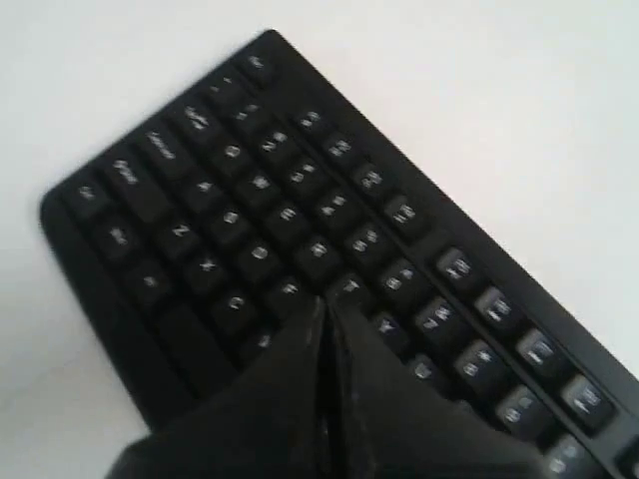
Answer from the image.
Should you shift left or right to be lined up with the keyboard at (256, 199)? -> left
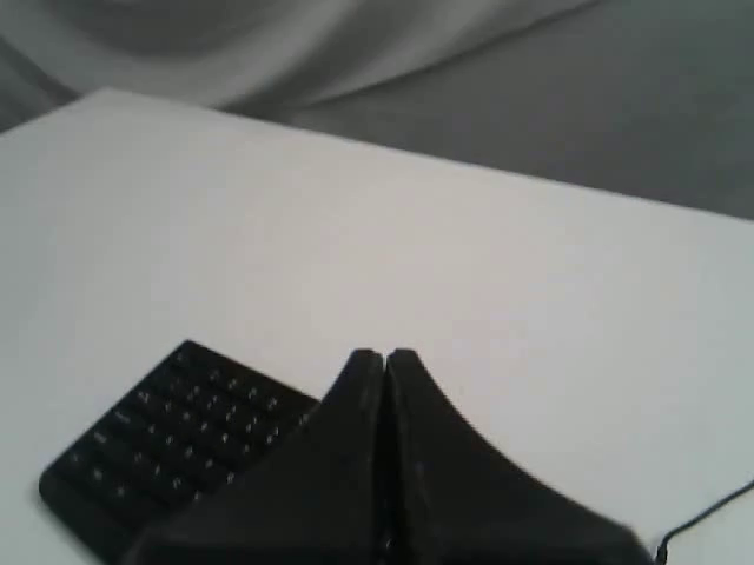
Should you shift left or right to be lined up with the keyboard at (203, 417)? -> left
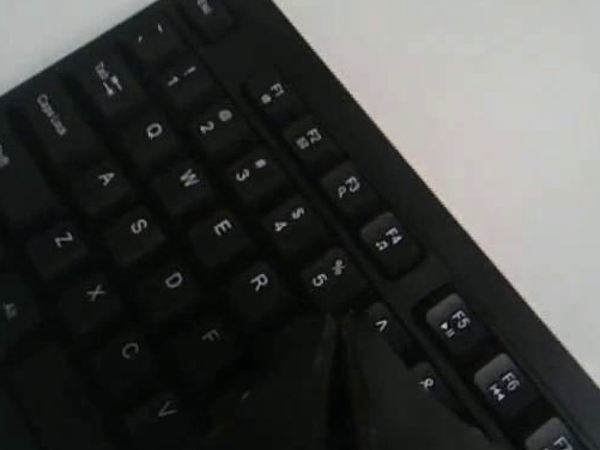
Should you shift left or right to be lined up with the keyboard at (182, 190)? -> left
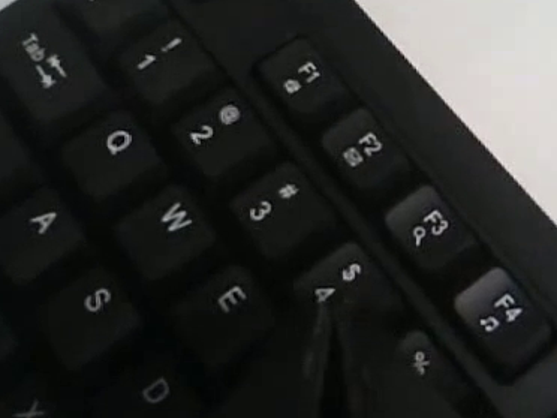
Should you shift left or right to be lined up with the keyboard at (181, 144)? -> left
